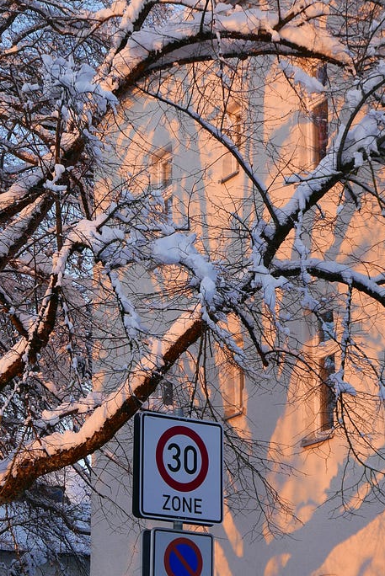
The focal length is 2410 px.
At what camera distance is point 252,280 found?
1950cm

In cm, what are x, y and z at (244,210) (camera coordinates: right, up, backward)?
(72, 107, -3321)

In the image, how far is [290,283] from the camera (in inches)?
813

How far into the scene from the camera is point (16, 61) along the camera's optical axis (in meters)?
27.4

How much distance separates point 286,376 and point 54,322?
9.85 m

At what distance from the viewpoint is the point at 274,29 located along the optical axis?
73.6ft

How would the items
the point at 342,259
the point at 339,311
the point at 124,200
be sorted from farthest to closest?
the point at 342,259 → the point at 339,311 → the point at 124,200

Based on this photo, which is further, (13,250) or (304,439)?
(304,439)

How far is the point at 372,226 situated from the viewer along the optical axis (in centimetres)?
2977

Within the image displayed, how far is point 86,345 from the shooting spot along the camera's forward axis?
2501 centimetres

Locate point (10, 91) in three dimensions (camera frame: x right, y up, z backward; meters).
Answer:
(-2.03, 2.19, -26.91)

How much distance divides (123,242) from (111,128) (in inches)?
323

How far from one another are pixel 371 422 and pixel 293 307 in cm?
365

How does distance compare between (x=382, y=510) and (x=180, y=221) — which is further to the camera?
(x=382, y=510)

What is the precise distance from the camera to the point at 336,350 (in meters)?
23.3

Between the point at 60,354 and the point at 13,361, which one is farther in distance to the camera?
the point at 60,354

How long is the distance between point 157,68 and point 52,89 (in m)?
3.67

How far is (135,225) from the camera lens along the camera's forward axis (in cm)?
2111

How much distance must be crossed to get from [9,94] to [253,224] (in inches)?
281

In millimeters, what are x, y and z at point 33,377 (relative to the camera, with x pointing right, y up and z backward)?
(-1477, -832, -22346)

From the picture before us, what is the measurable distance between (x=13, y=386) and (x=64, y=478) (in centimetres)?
283

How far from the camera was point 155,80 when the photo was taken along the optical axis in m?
24.7

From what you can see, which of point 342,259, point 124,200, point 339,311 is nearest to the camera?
point 124,200
